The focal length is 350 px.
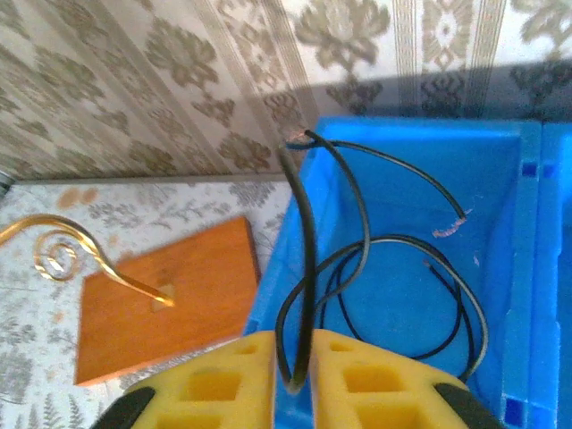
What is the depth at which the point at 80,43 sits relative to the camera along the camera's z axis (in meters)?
0.311

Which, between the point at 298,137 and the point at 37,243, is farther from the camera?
the point at 37,243

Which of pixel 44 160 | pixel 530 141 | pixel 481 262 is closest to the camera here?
pixel 530 141

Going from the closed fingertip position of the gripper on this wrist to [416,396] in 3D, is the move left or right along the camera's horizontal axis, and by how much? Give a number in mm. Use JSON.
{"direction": "right", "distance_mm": 21}

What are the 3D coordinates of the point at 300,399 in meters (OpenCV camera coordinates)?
(0.009, 0.140, 0.262)

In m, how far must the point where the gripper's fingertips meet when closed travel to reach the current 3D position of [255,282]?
0.249

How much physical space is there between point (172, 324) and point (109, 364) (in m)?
0.075

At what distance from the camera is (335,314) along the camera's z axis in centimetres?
31.2

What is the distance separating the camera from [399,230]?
326 mm

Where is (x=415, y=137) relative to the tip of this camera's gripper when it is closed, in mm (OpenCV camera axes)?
(90, -91, 158)

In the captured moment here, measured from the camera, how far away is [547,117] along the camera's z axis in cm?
28.7

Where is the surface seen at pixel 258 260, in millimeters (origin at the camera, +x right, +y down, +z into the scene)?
(-31, 48, 362)

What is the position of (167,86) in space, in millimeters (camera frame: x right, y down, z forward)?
(-118, -125, 340)

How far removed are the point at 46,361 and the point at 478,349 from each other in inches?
17.54

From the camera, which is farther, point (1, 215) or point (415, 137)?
point (1, 215)

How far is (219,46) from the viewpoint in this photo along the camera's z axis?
11.27 inches

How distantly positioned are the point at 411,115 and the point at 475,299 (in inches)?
6.51

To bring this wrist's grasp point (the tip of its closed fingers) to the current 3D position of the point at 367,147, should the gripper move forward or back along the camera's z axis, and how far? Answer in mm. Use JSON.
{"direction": "forward", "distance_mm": 171}

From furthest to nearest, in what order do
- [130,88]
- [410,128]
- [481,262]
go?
[130,88] > [481,262] > [410,128]

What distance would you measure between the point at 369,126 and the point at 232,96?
0.475 feet

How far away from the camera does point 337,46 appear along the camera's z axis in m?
0.267

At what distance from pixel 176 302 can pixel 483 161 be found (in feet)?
0.997

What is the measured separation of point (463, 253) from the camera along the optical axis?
0.301 metres

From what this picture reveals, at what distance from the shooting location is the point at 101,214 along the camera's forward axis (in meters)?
0.477

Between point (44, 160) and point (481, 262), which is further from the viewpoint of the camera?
point (44, 160)

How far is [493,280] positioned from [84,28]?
1.260 ft

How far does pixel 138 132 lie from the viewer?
42.0 centimetres
